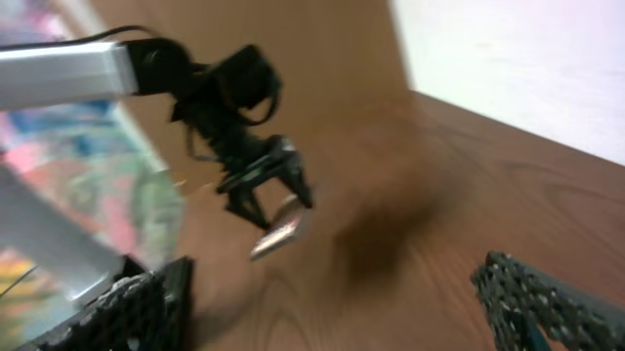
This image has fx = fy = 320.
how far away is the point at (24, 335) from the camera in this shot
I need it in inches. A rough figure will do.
That's 44 in.
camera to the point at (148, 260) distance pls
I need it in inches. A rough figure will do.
I'd estimate 43 in.
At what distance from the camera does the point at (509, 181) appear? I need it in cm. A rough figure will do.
53 cm, roughly.
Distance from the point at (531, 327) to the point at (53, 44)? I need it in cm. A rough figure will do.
roughly 43 cm
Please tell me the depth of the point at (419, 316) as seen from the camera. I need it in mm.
Close to 400 mm.
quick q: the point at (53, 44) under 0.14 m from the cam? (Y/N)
N
